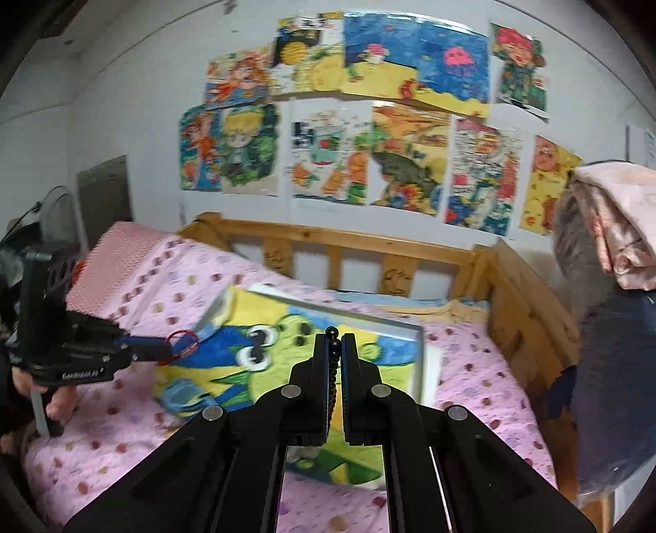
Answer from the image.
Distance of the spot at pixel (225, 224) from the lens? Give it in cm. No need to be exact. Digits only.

92

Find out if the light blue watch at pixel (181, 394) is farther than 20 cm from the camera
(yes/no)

yes

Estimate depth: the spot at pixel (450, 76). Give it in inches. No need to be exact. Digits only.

22

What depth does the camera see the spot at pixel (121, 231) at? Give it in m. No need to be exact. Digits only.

0.42

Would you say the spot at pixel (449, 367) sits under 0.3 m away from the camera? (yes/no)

no

